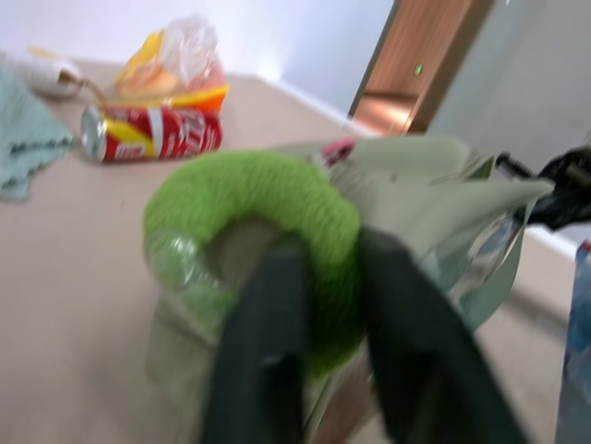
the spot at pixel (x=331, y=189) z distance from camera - 9.9 centimetres
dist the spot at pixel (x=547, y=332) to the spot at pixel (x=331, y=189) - 40.6 centimetres
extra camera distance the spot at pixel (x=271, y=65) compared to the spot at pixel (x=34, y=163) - 59.4 centimetres
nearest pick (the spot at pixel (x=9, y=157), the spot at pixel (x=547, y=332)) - the spot at pixel (x=9, y=157)
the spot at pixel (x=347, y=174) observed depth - 15.4 centimetres
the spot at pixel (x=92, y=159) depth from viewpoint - 36.2 centimetres
